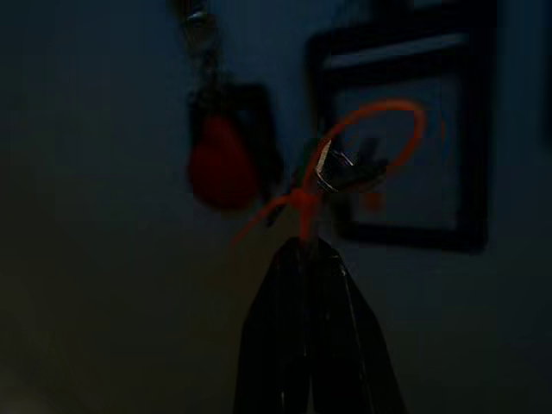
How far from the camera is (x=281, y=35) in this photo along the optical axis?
13.6 cm

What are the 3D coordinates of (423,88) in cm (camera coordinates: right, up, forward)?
(5.4, 4.4, 12.5)

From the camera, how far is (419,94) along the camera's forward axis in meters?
0.13

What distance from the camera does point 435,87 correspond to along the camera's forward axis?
0.407 ft

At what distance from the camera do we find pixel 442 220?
146 mm

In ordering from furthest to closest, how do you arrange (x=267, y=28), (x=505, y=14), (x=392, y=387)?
(x=267, y=28)
(x=505, y=14)
(x=392, y=387)

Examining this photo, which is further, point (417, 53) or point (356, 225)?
point (356, 225)

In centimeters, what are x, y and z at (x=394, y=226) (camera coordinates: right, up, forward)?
(5.4, -0.8, 15.5)

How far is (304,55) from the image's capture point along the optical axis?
13.6 centimetres

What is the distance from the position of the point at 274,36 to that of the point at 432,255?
117 millimetres

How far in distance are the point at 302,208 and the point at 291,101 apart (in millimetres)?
64

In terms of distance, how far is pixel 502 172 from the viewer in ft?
0.43

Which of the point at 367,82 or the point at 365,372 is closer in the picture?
the point at 365,372

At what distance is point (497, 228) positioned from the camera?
5.57 inches

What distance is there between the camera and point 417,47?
4.71 inches

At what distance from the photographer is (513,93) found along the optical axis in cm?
11.7

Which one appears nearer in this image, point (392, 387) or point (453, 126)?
point (392, 387)

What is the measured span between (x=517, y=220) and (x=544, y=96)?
4.9 centimetres

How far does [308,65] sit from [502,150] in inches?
3.16

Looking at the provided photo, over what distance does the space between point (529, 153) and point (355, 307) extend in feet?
0.33

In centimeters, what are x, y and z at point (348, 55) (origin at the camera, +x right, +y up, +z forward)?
(2.8, 5.8, 13.0)

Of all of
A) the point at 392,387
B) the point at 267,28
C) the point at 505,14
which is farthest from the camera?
the point at 267,28

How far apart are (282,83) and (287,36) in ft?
0.06
